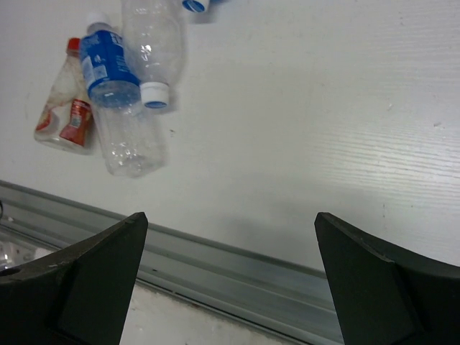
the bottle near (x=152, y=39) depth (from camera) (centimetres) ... 32.1
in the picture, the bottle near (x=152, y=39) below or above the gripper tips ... above
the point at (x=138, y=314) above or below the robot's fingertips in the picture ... below
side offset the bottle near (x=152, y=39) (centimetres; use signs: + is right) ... -8.8
